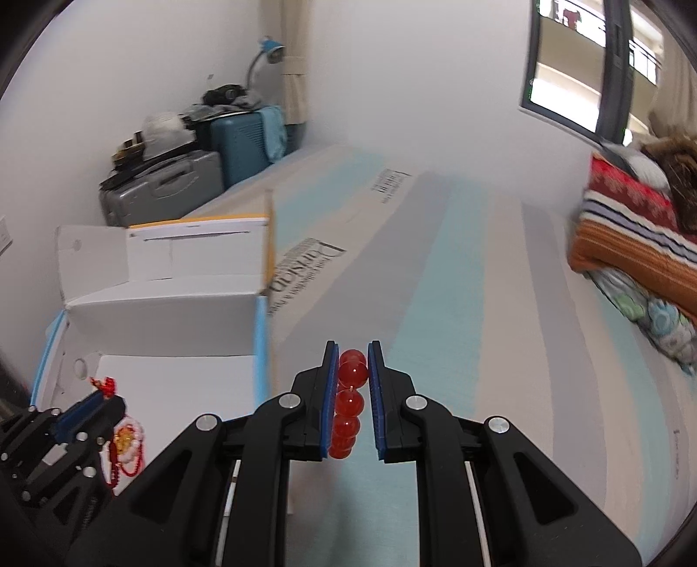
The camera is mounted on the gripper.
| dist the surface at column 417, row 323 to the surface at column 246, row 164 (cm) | 92.6 |
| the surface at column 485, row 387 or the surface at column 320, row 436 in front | surface at column 320, row 436 |
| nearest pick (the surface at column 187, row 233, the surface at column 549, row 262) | surface at column 187, row 233 |
